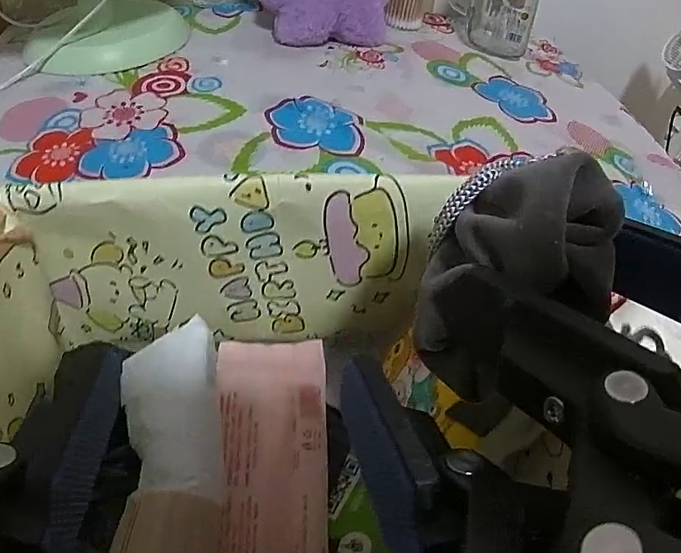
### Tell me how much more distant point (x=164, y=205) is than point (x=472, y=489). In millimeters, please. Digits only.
76

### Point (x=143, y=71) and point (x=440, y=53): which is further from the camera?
point (x=440, y=53)

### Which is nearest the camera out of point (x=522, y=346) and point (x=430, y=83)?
point (x=522, y=346)

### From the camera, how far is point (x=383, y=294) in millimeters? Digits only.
198

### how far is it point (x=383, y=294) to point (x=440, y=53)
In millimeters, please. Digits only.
399

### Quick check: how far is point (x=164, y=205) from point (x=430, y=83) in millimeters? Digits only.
361

